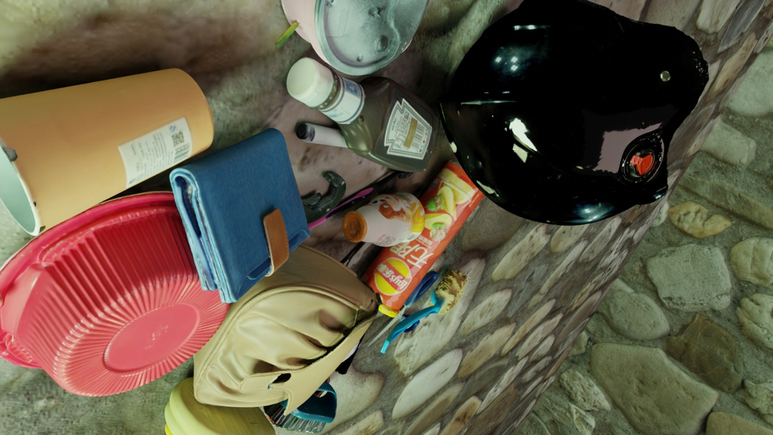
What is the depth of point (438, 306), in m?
0.867
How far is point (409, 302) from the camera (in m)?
0.911
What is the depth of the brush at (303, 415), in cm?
76.1
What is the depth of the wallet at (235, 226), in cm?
44.0
